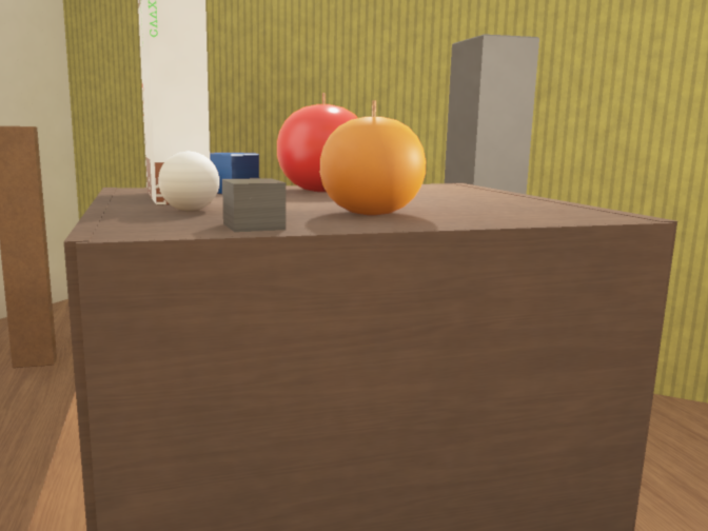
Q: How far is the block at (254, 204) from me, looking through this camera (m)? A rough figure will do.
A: 0.33 m
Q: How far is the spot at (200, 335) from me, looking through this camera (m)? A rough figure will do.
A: 0.32 m
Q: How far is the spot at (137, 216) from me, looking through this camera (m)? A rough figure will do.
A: 0.38 m
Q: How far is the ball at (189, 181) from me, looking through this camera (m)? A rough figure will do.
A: 0.39 m
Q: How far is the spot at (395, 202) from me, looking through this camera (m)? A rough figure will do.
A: 0.39 m
